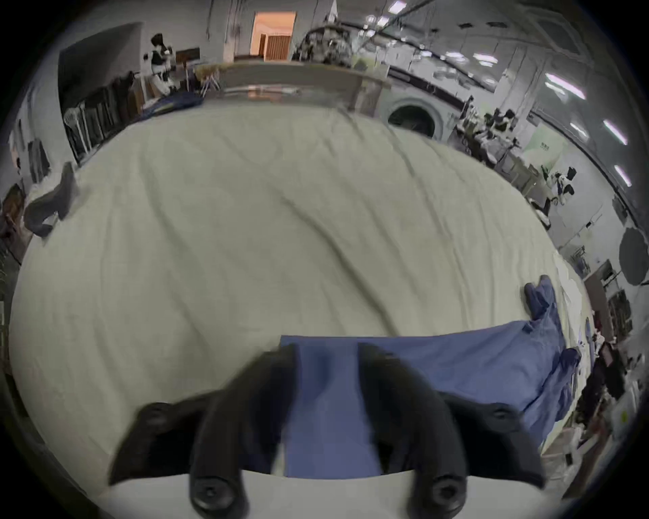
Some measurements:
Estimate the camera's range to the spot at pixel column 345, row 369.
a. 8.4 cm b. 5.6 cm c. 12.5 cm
c
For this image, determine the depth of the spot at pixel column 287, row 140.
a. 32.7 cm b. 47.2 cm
a
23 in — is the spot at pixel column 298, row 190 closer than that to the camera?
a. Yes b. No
a
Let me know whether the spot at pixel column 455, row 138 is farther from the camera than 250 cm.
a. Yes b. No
a
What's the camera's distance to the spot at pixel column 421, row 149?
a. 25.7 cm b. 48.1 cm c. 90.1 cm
b
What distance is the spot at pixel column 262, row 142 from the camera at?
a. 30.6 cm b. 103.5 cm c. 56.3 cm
a
